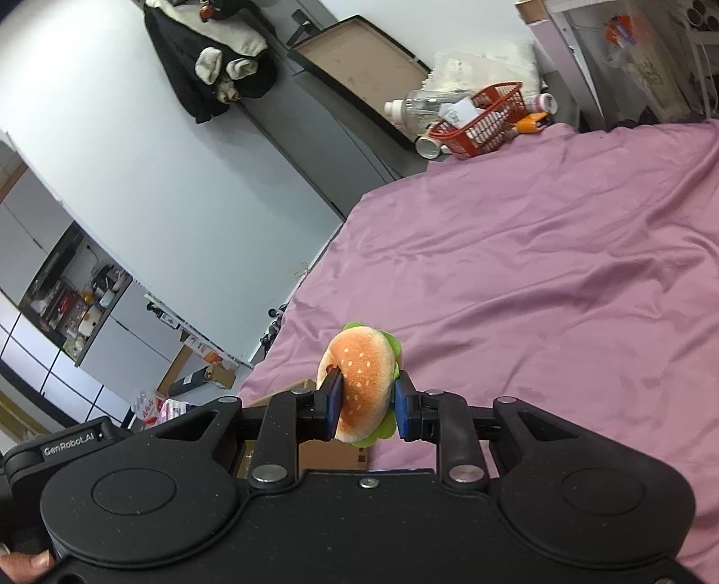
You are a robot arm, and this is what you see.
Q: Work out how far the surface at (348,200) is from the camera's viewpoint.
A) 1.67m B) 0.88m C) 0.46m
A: A
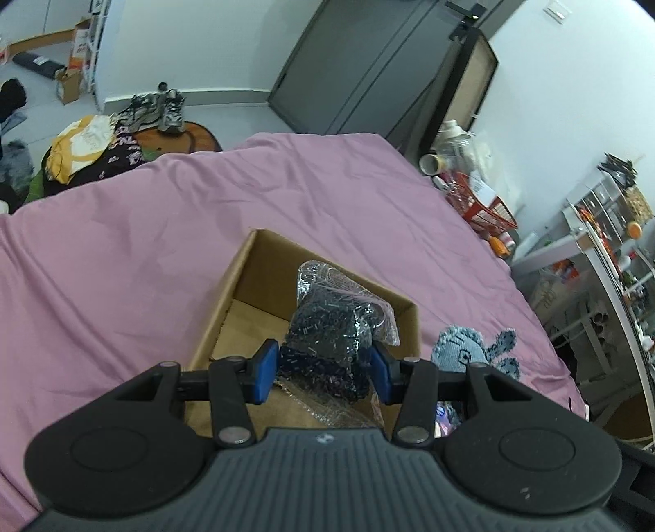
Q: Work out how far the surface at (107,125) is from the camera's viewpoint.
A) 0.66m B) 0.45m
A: A
